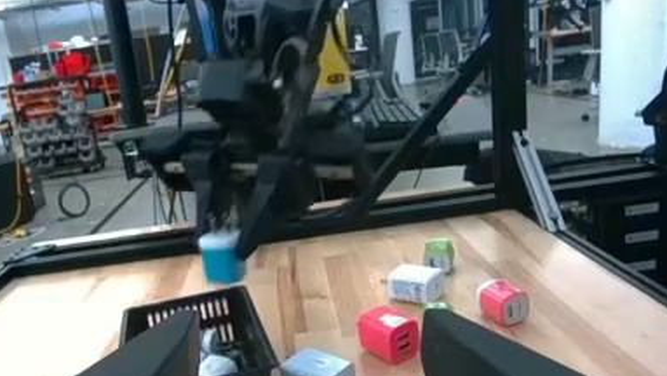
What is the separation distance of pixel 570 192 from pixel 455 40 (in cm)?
361.0

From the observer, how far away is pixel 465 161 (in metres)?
0.867

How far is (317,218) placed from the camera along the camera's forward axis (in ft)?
2.520

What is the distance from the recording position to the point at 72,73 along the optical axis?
4.312m

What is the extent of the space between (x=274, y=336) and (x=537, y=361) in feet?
1.498

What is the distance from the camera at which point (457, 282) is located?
1.930 feet

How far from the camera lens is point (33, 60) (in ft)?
14.177

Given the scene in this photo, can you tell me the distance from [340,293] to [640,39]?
136.42 inches

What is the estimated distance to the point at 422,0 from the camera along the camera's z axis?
413.5 centimetres

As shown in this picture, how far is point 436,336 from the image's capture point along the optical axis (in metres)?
0.101

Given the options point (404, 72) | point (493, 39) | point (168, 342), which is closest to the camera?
point (168, 342)

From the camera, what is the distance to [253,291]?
2.025 feet

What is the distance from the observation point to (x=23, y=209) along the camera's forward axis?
355.8 cm

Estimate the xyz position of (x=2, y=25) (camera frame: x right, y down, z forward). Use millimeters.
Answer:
(-2604, -1291, 4233)

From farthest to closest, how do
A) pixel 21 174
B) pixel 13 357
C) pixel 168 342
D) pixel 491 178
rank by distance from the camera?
pixel 21 174
pixel 491 178
pixel 13 357
pixel 168 342

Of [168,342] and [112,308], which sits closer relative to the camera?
[168,342]

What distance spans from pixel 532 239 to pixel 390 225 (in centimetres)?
17.9

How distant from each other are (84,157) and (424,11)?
2822 mm

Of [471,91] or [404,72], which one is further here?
[404,72]

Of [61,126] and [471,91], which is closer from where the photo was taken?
[471,91]

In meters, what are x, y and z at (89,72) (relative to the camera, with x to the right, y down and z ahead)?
(-1.948, -0.927, 4.364)

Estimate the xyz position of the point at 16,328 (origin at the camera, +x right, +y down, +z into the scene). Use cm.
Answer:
(-35.8, 15.7, 58.7)

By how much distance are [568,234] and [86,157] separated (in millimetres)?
4374
